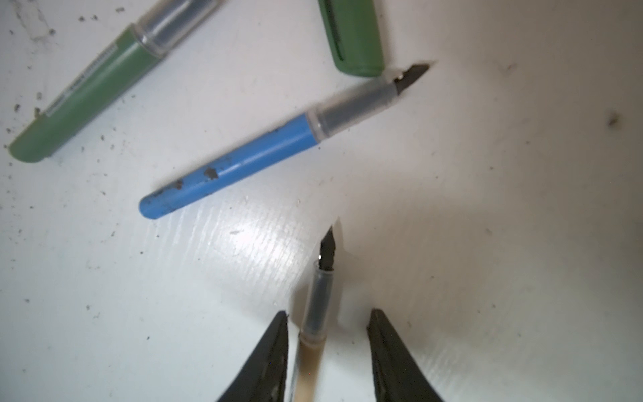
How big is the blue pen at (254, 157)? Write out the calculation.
Physical span ≈ 12.0 cm
Endpoints: (144, 216), (428, 65)
Span in the image = √((428 - 144)² + (216 - 65)²) = 322 px
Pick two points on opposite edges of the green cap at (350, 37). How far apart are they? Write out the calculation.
Physical span ≈ 1.7 cm
Endpoints: (329, 42), (379, 32)
Span in the image = √((379 - 329)² + (42 - 32)²) = 51 px
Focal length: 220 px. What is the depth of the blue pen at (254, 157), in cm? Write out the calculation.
Depth = focal length × physical span / span in the image = 220 × 12.0 / 322 = 8.2 cm
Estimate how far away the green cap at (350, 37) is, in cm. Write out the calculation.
Depth = focal length × physical span / span in the image = 220 × 1.7 / 51 = 7.3 cm
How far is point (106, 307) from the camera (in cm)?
11.2
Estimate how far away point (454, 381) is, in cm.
9.9
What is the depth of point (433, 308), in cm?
9.4
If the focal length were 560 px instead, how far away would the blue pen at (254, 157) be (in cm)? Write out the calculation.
Depth = focal length × physical span / span in the image = 560 × 12.0 / 322 = 20.9 cm
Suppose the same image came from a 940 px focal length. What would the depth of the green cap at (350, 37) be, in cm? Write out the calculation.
Depth = focal length × physical span / span in the image = 940 × 1.7 / 51 = 31.3 cm
